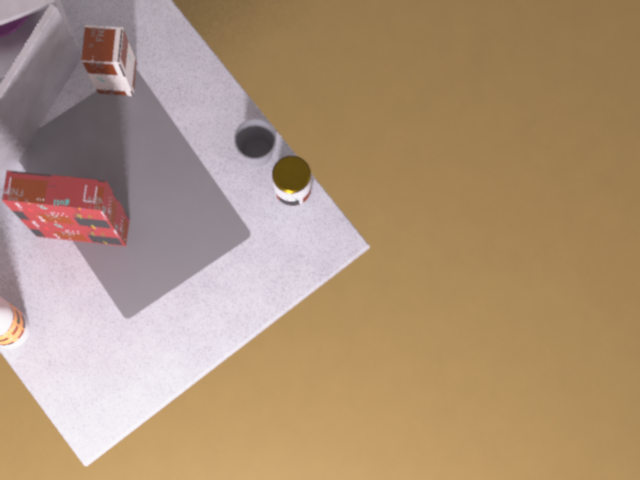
Which object has the greater depth, the cup located at (x=255, y=141) or the point at (x=478, y=115)?
[A] the cup located at (x=255, y=141)
[B] the point at (x=478, y=115)
Answer: [B]
Which object has the greater depth, the point at (x=527, y=472) or the box located at (x=66, y=207)?
[A] the point at (x=527, y=472)
[B] the box located at (x=66, y=207)
Answer: [A]
Where along the depth axis is the point at (x=29, y=397), counting from the camera?
[A] 3.5m
[B] 9.6m
[C] 5.8m
[D] 15.9m
Answer: [A]
For this image, determine the depth of the point at (x=287, y=172).
[A] 2.7m
[B] 5.2m
Answer: [A]
Could you estimate how far the point at (x=10, y=258) is from the camera?
[A] 10.4m
[B] 2.8m
[C] 20.1m
[D] 5.4m
Answer: [B]
Along the viewing direction, how far away is the point at (x=84, y=53)?
[A] 1.5m
[B] 2.7m
[C] 0.8m
Answer: [B]
how far is it the box located at (x=66, y=207) to the point at (x=3, y=41)
[A] 0.1m
[B] 0.3m
[C] 0.5m
Answer: [C]
